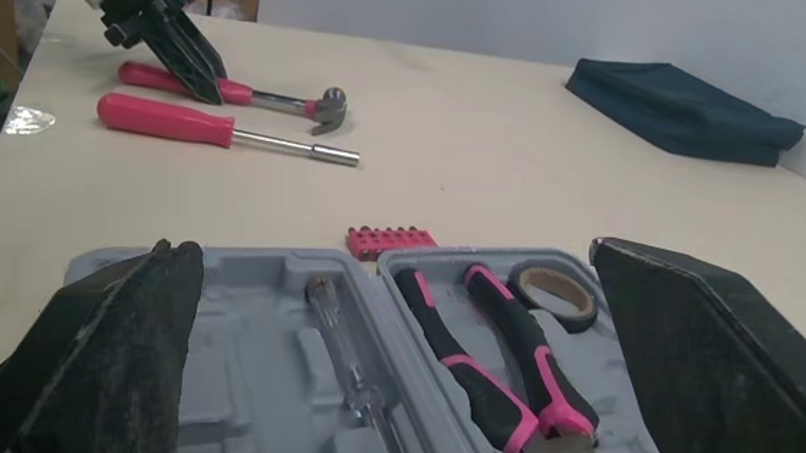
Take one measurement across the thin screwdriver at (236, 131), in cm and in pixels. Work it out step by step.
Physical span: about 17.6 cm
Endpoints: (98, 108), (356, 152)
Apparent span = sqrt((356 - 98)^2 + (152 - 108)^2) = 262 px
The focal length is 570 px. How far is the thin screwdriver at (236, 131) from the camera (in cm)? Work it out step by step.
Distance from the camera = focal length * physical span / apparent span = 570 * 17.6 / 262 = 38.3 cm
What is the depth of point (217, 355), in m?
0.197
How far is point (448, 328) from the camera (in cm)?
25.1
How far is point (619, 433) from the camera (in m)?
0.214
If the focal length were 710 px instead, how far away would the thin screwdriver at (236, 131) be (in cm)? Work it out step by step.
Distance from the camera = focal length * physical span / apparent span = 710 * 17.6 / 262 = 47.7 cm
